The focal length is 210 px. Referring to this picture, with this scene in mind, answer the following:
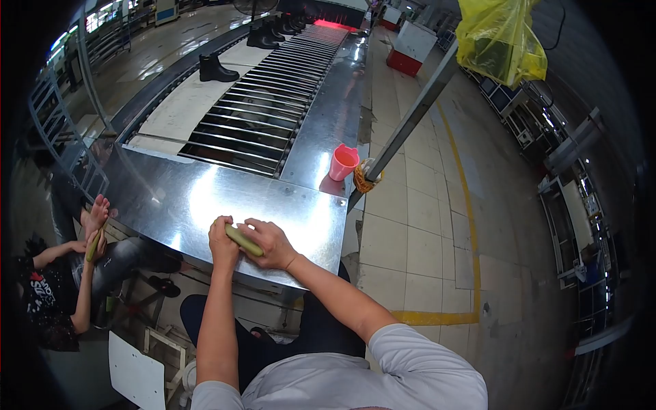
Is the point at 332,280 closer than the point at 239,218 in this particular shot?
Yes

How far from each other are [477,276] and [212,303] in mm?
2150

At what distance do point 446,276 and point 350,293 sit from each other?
4.966 feet

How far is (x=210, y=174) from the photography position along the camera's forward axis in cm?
57.8

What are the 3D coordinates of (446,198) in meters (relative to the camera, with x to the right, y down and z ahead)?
(1.182, -0.129, 1.922)

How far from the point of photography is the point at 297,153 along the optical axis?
2.295ft

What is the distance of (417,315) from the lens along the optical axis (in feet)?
4.337

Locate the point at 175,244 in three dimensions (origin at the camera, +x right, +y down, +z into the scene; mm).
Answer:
(-424, 90, 452)

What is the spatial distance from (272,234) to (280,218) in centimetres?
11.5

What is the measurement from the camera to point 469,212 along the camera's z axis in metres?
1.897

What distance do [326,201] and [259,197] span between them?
0.662 ft

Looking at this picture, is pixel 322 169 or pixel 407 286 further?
pixel 407 286

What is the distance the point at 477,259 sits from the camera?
168.6cm

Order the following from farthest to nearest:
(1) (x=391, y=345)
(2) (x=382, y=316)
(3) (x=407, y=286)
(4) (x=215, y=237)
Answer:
(3) (x=407, y=286)
(4) (x=215, y=237)
(2) (x=382, y=316)
(1) (x=391, y=345)

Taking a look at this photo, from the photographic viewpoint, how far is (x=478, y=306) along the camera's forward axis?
1.480 metres

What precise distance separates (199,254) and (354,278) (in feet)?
3.464

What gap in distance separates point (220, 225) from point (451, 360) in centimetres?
52.6

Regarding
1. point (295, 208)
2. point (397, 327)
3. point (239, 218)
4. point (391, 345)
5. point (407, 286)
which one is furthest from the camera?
point (407, 286)

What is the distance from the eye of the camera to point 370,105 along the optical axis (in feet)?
7.357

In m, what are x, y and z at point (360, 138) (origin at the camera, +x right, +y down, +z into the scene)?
(0.282, -0.699, 1.915)

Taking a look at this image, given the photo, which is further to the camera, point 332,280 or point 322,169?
point 322,169

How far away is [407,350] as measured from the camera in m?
0.263

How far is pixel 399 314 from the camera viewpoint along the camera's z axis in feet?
4.233
